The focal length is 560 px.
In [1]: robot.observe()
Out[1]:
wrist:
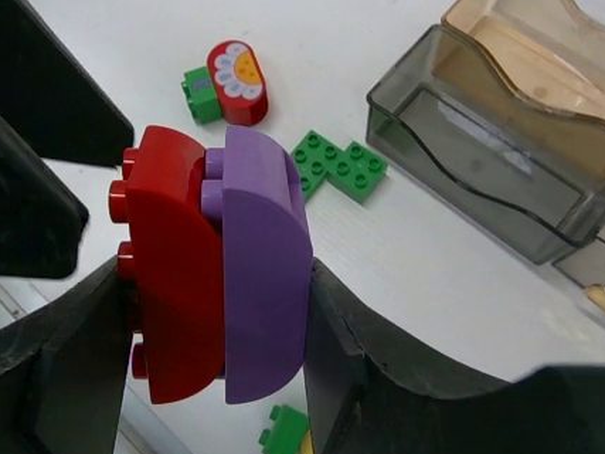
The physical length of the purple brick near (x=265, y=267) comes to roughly 65 millimeters.
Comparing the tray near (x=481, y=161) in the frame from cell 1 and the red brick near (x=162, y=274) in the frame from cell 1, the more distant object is the tray.
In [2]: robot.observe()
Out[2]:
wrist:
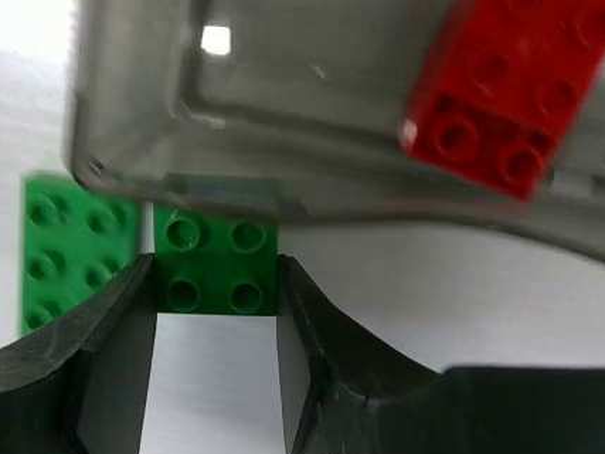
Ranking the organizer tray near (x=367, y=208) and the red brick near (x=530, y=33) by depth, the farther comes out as the organizer tray.
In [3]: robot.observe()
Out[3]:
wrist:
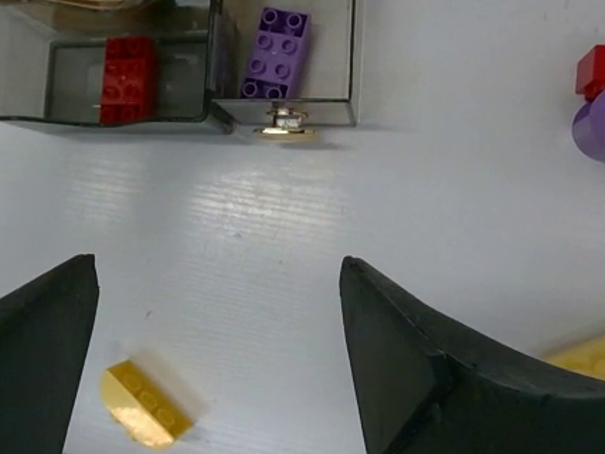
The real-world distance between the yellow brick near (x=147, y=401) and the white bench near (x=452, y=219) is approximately 222 millimeters.
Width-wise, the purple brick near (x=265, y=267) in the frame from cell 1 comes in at 19 millimeters.
